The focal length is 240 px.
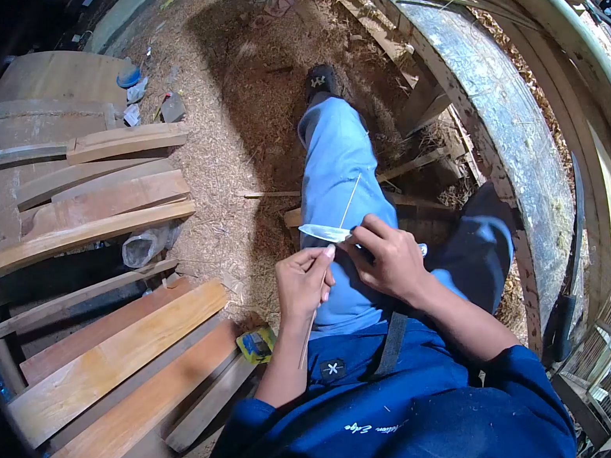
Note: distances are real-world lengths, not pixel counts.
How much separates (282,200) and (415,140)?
0.492 metres

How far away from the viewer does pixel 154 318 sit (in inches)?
24.11

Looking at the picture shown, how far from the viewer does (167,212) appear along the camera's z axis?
780 millimetres

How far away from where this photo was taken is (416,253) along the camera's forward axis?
0.312 metres

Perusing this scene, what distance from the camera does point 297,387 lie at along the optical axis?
343mm

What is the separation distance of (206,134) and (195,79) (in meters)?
0.366

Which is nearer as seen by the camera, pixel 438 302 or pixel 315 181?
pixel 438 302

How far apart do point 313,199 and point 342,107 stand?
0.553 ft

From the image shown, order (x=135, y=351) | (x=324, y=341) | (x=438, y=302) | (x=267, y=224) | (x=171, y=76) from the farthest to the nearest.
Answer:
1. (x=171, y=76)
2. (x=267, y=224)
3. (x=135, y=351)
4. (x=324, y=341)
5. (x=438, y=302)

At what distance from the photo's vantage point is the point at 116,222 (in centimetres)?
61.7

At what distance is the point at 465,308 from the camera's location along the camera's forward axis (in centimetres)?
28.0

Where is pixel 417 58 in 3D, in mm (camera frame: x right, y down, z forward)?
(173, -282, 287)

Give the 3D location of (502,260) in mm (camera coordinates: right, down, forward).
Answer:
(411, 66, 377)

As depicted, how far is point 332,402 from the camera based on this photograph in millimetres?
262

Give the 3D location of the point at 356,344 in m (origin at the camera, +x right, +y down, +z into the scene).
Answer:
(0.077, 0.180, 0.339)

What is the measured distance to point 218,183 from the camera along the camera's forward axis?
35.32 inches

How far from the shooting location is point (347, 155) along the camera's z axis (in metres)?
0.363

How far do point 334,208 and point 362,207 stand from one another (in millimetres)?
43

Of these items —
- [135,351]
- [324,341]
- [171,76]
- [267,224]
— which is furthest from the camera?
[171,76]

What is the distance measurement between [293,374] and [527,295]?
417mm

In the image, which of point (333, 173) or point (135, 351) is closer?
point (333, 173)

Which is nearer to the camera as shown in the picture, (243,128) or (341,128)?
(341,128)

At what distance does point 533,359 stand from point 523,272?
0.147 meters
